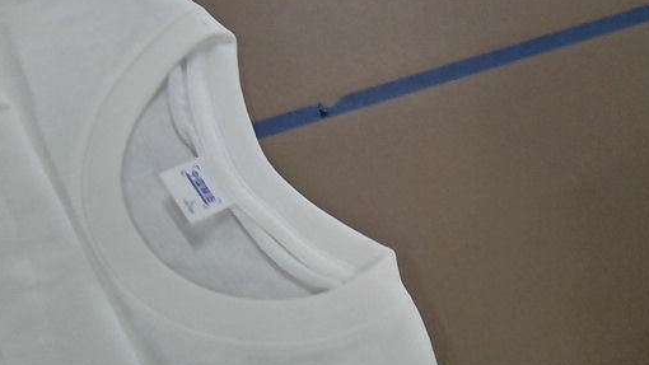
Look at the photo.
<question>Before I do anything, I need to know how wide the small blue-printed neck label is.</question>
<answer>approx. 21 millimetres</answer>
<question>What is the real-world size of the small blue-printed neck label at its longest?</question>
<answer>approx. 31 millimetres</answer>
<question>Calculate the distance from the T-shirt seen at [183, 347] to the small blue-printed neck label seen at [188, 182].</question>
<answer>approx. 81 millimetres</answer>
